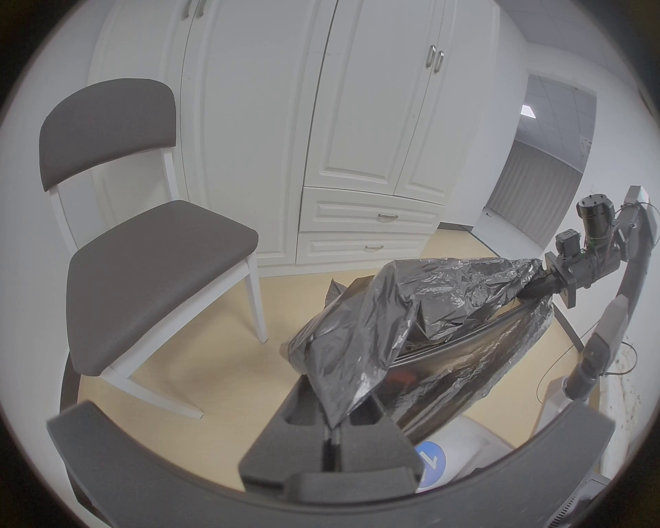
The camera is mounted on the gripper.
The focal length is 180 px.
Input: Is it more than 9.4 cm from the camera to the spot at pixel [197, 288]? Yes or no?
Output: Yes
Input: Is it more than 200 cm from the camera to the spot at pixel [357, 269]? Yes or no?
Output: No
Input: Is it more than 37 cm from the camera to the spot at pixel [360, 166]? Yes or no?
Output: Yes
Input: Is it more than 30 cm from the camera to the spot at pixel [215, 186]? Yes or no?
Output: Yes
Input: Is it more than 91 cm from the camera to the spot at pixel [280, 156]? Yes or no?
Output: No
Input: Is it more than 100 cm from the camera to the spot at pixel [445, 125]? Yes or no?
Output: No
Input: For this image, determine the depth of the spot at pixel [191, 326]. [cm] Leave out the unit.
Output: 56.3
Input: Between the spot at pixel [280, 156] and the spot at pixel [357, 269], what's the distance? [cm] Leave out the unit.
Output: 69.3
